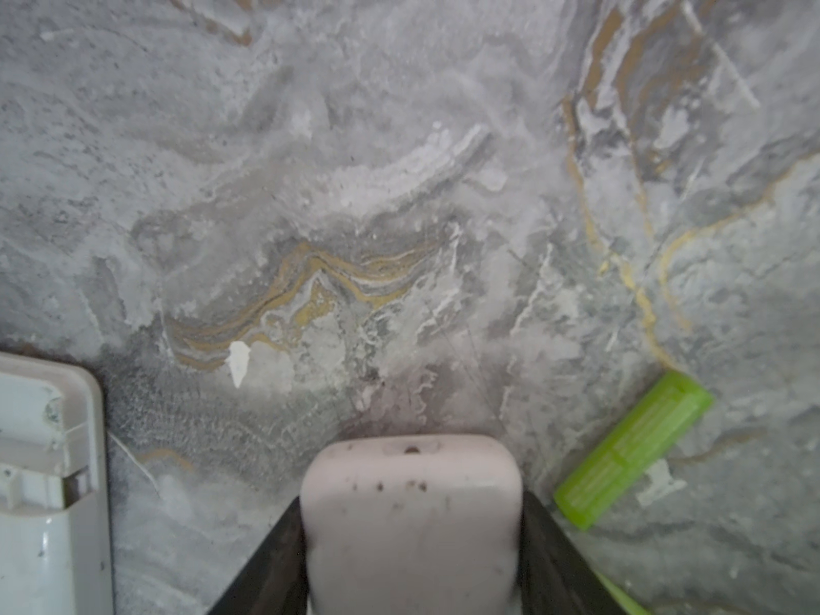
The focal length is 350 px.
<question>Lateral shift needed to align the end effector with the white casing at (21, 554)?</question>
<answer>0.114 m left.</answer>
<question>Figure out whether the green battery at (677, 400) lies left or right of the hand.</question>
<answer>Right.</answer>
